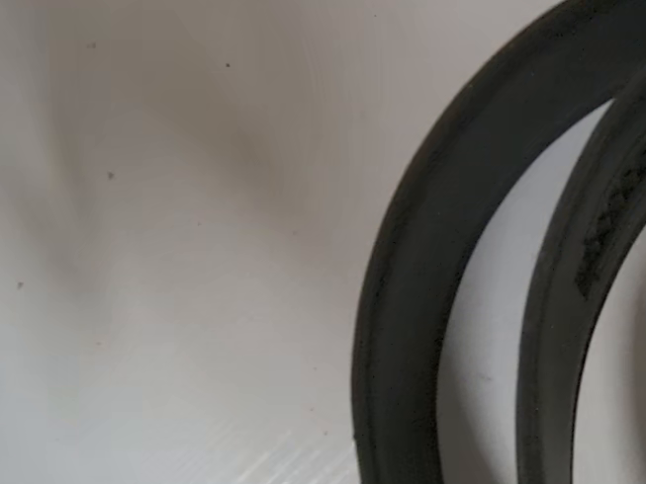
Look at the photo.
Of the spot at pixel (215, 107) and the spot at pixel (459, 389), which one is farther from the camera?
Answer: The spot at pixel (215, 107)
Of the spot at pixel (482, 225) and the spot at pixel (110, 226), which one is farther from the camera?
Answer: The spot at pixel (110, 226)
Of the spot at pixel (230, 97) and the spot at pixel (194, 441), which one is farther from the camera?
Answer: The spot at pixel (230, 97)
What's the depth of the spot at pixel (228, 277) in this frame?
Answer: 8.5 inches
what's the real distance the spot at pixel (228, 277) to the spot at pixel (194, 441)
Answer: 1.8 inches
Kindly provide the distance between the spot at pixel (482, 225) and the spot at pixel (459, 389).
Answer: 1.6 inches
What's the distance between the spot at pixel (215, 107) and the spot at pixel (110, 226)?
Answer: 1.9 inches
